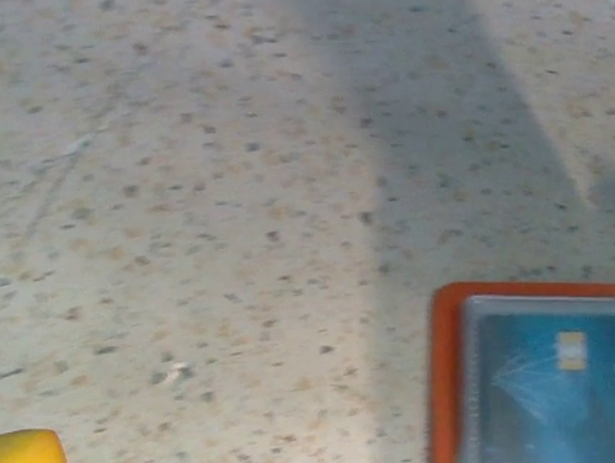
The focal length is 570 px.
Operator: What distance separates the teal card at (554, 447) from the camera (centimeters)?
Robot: 15.6
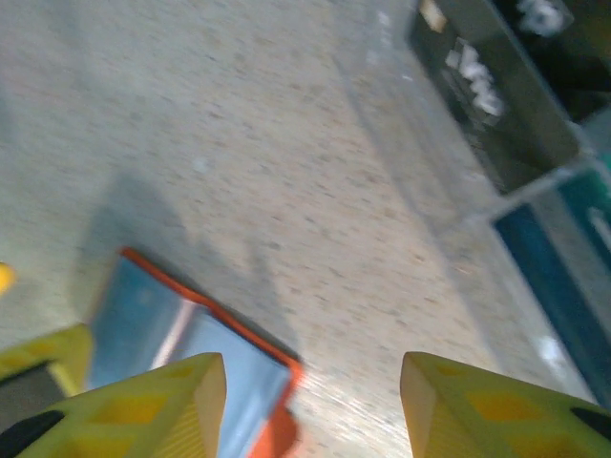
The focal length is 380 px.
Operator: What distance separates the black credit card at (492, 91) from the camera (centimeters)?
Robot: 13.1
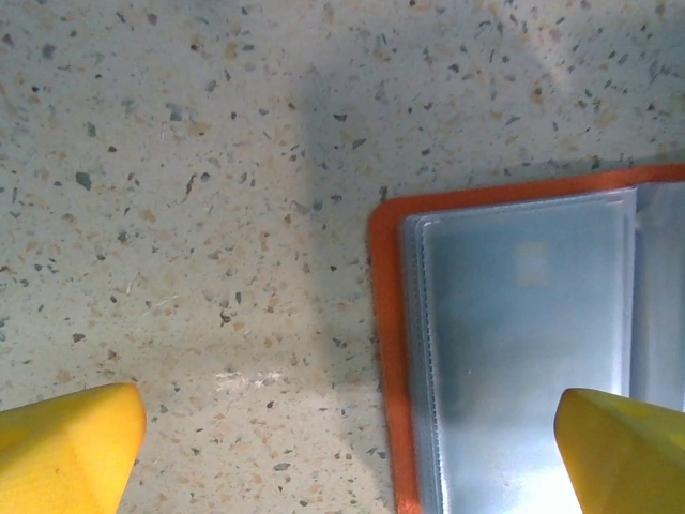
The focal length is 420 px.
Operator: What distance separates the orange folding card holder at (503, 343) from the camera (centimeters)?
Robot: 10.8
